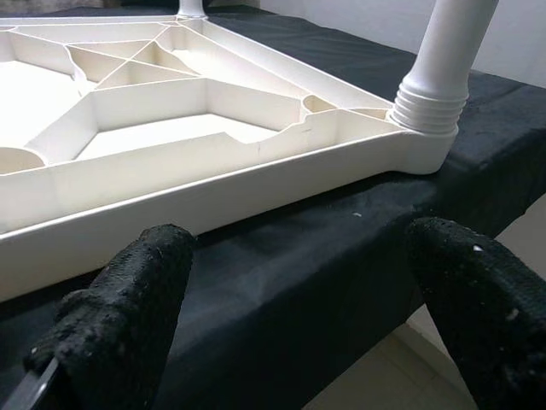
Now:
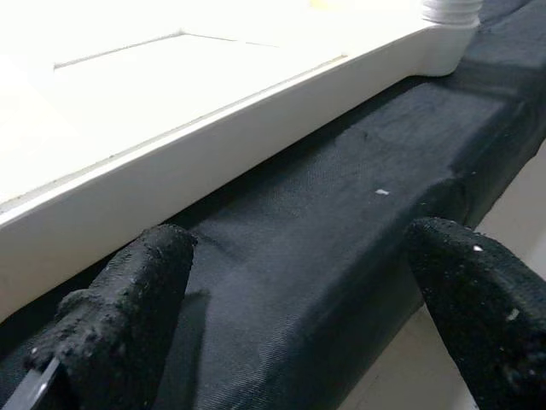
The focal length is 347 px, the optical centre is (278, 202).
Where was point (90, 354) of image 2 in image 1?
on the gripper
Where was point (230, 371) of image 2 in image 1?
[240, 298]
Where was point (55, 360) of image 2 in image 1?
on the gripper
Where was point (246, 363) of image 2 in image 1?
[250, 296]
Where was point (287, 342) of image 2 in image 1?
[277, 289]
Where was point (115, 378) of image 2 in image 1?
on the gripper
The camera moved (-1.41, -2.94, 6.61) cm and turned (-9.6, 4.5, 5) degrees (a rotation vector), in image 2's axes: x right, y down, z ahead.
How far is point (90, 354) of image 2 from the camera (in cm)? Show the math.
Same point in image 1: it moves with the camera, so can't triangulate
Estimated depth ≈ 5.2 cm
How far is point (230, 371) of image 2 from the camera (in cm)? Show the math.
Same point in image 1: (240, 298)
Lens distortion: small
With the camera's turn undone = (240, 298) rotated by (9.6, -4.5, -5) degrees = (220, 242)
Parallax in y = 242 - 371 = -129 px
Pixels from centre = 242 - 202 = 40 px
Depth = (focal length × move down - pixels from centre × move ahead) / parallax = (347 × (-2.94) - 40 × 6.61) / (-129) = (-1020.18 - 264.4) / (-129) = -1284.58 / (-129) = 10.0 cm
